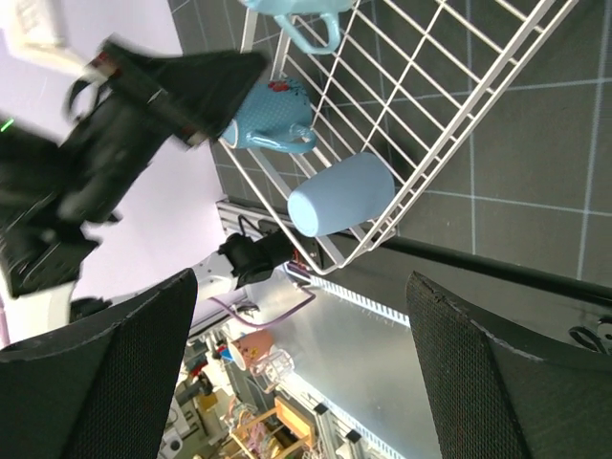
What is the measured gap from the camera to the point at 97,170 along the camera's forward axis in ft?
0.963

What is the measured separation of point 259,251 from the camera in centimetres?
68.3

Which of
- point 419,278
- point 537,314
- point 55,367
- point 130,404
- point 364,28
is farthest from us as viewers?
point 364,28

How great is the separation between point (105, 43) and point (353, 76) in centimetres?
29.9

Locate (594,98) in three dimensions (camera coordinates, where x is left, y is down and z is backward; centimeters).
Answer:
(-22.4, -10.2, -28.9)

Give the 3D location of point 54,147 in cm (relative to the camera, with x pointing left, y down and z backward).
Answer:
(18.5, -6.0, -27.2)

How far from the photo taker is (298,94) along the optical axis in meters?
0.469

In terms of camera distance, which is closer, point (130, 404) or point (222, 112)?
point (130, 404)

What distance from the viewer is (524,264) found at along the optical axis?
15.22 inches

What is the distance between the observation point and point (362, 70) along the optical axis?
0.450m

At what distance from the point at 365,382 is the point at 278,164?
17.83 inches

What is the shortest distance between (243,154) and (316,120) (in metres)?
0.260

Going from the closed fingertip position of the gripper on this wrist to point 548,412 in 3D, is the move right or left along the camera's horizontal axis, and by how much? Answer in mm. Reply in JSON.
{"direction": "right", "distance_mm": 43}

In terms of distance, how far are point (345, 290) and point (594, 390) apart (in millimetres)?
613

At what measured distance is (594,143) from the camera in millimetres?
301

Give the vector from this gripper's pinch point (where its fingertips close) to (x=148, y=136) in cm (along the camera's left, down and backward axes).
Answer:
(12.5, -9.3, -15.1)

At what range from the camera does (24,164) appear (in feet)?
0.816

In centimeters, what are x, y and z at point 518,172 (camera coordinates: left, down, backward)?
(-20.2, -5.4, -35.5)

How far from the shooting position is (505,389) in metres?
0.075

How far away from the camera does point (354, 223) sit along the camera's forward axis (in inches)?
16.21

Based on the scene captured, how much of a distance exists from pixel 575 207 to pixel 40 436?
39.2 cm

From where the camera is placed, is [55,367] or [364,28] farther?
[364,28]

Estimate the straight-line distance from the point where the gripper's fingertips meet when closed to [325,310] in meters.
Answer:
0.614

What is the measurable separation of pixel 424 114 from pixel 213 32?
0.461 m

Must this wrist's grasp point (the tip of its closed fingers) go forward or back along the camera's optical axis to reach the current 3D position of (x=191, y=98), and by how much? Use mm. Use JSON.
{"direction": "forward", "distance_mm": 137}

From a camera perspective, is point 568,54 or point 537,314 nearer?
point 568,54

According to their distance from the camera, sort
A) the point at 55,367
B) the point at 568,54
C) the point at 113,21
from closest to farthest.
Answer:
the point at 55,367 < the point at 568,54 < the point at 113,21
